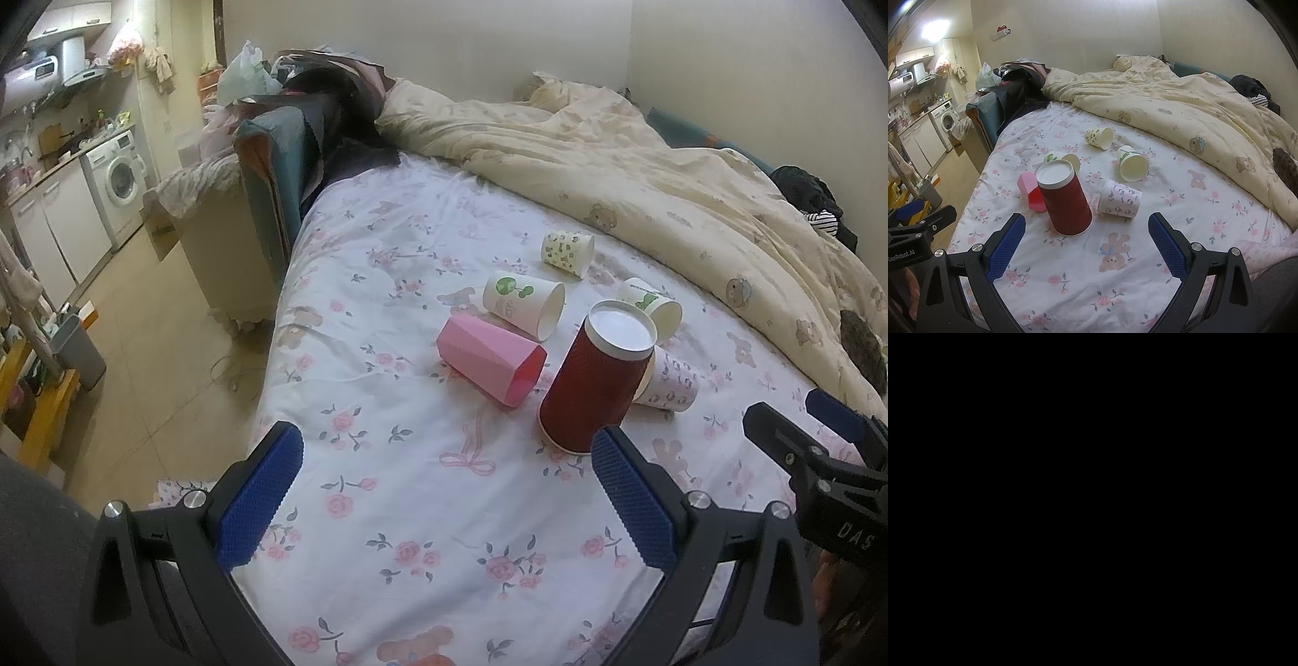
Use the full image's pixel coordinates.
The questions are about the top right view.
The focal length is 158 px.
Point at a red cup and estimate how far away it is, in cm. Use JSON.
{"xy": [1065, 202], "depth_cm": 23.5}
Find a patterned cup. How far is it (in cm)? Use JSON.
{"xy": [1121, 200], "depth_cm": 26.8}
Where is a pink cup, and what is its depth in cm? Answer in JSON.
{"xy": [1032, 195], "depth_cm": 29.7}
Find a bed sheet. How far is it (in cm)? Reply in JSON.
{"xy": [1093, 276], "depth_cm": 21.0}
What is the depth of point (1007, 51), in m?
1.130
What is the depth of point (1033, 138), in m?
0.573
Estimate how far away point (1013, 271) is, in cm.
21.8
